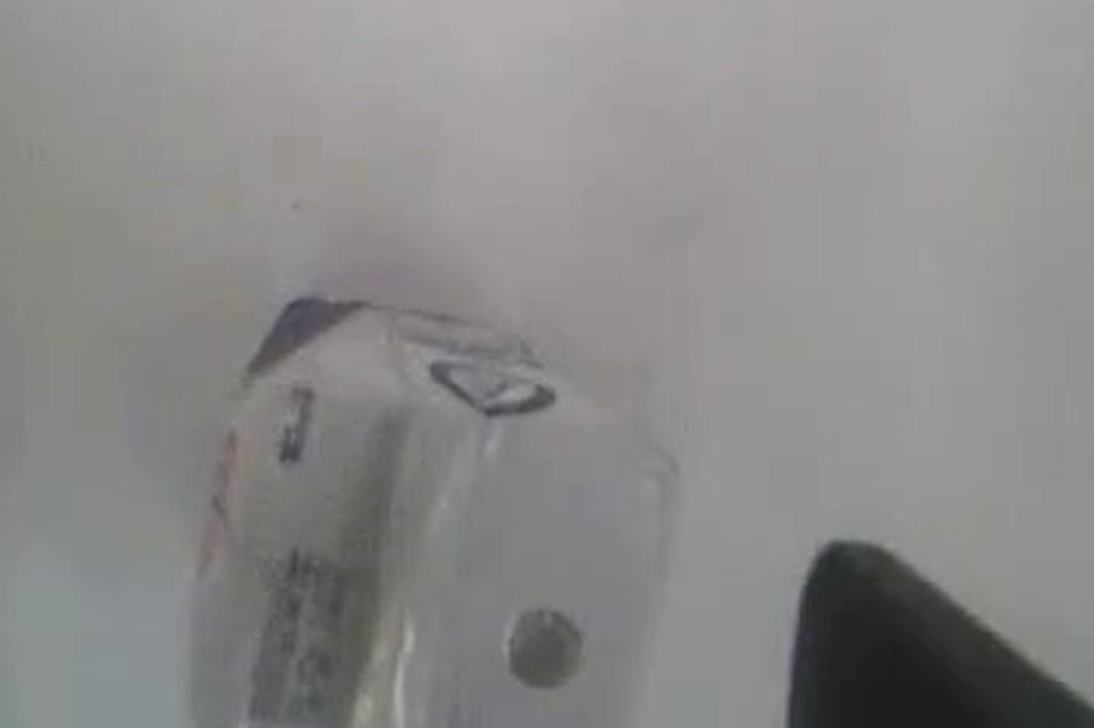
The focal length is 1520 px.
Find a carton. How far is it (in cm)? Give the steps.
Pixel: (432, 583)
Edge pixels: (203, 536), (653, 623)
Apparent size = sqrt((653 - 203)**2 + (623 - 536)**2) = 458 px
Physical size ~ 4.7 cm
Depth = focal length * physical size / apparent size = 1520 * 4.7 / 458 = 15.6 cm
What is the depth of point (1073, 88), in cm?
26.7
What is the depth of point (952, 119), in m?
0.266
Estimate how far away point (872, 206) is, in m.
0.266
